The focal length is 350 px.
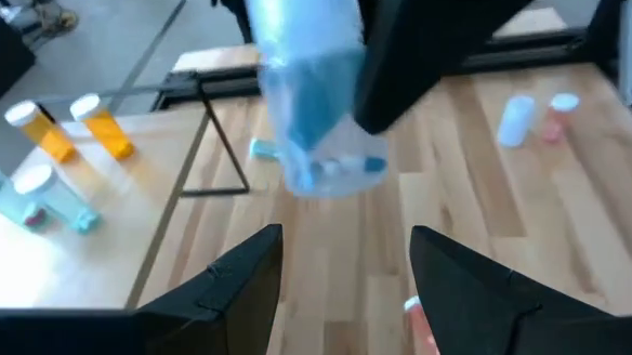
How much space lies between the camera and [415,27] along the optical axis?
0.301ft

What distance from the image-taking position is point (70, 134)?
389mm

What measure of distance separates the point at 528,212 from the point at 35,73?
11.904ft

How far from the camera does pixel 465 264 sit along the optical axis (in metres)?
0.078

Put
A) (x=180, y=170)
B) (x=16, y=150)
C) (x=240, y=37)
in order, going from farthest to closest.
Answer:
(x=240, y=37) → (x=16, y=150) → (x=180, y=170)

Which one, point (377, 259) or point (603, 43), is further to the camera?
point (603, 43)

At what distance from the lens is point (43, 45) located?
3.166 metres

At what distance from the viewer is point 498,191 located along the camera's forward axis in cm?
41.7

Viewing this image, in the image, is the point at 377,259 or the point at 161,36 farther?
the point at 161,36

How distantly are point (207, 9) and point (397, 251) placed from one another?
10.784 ft

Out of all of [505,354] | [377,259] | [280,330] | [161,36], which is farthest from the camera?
[161,36]

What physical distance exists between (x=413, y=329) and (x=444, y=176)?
0.197 m

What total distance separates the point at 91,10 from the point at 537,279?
4437mm

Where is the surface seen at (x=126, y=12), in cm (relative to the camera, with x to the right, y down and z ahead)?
(-181.1, -157.4, 335.6)

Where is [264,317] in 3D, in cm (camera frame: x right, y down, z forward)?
(-1.2, 3.3, 8.1)

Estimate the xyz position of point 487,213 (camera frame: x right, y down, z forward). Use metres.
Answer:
(0.198, 0.042, 0.400)

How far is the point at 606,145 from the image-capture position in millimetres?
430

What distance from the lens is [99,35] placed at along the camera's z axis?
312.2 cm

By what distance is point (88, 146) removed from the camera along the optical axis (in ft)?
1.213

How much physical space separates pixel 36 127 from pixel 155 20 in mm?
3314

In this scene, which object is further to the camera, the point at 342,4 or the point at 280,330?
the point at 280,330

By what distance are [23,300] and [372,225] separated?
0.328m

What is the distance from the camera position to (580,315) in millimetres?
57
